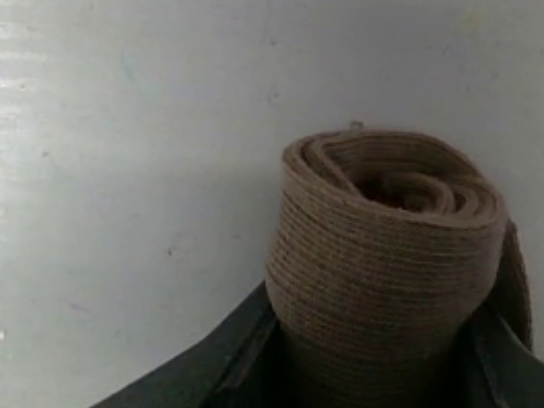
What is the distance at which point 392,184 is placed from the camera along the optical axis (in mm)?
134

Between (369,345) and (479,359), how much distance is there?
0.017 meters

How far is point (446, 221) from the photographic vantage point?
0.367 ft

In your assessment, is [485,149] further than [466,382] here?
Yes

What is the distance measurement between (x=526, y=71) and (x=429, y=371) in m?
0.069

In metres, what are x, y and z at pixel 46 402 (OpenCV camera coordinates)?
(-0.041, 0.037, 0.158)

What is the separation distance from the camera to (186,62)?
0.145m

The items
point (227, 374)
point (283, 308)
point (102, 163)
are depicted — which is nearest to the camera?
point (227, 374)

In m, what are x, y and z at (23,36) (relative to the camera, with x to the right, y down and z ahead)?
(-0.040, -0.027, 0.140)

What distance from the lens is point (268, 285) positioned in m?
0.126

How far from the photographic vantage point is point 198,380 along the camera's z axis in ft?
0.319

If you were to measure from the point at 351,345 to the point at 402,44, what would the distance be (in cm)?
6.2

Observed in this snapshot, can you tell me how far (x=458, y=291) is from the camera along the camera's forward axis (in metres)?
0.114

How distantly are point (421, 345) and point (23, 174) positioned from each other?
0.075 metres

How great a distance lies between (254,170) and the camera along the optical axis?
0.499 ft

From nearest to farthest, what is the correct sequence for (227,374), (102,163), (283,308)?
1. (227,374)
2. (283,308)
3. (102,163)

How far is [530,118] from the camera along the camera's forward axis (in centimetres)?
15.7

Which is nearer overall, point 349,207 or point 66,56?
point 349,207

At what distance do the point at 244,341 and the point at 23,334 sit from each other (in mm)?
58

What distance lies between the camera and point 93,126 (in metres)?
0.145

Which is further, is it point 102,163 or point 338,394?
point 102,163

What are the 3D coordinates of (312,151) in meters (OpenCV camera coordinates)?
(0.007, -0.008, 0.127)

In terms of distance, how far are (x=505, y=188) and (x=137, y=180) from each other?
0.237ft
